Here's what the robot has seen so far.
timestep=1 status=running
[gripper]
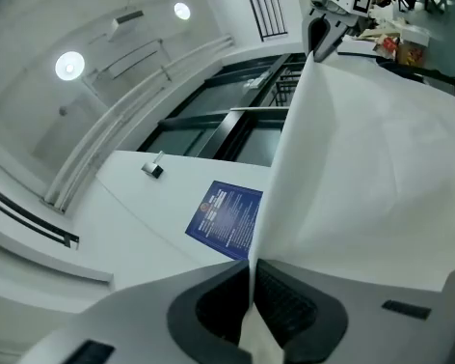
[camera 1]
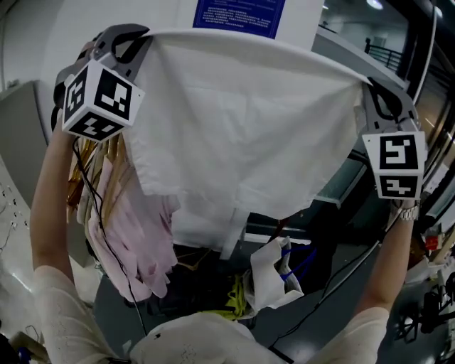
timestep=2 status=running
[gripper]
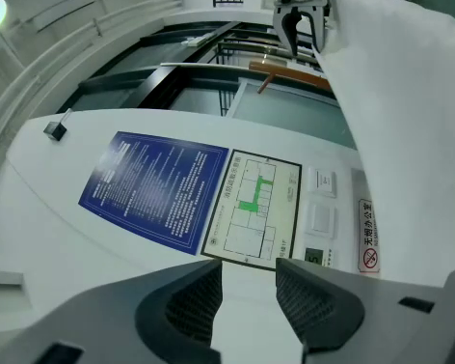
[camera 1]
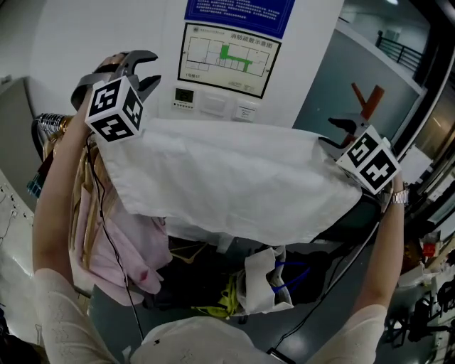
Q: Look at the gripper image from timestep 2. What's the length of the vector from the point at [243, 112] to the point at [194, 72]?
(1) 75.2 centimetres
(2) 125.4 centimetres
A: (1) 75.2 centimetres
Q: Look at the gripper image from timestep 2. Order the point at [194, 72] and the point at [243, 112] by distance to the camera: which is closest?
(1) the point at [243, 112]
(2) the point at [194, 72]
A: (1) the point at [243, 112]
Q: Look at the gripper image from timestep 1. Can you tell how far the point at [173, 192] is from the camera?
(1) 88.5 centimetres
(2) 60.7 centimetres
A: (1) 88.5 centimetres
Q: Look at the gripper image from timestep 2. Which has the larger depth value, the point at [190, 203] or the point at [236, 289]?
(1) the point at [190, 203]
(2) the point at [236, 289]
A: (1) the point at [190, 203]
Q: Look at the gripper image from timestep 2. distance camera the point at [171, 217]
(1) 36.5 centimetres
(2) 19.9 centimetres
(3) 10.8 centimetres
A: (1) 36.5 centimetres
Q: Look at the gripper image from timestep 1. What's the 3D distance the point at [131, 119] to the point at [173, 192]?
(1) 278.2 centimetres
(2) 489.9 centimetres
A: (1) 278.2 centimetres
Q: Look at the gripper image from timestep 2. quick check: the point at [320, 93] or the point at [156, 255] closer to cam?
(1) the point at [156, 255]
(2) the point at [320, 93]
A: (1) the point at [156, 255]
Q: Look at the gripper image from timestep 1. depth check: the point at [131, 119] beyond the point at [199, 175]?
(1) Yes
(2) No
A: (1) Yes
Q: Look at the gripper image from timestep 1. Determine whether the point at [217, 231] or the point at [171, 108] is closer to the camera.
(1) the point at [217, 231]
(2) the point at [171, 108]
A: (1) the point at [217, 231]
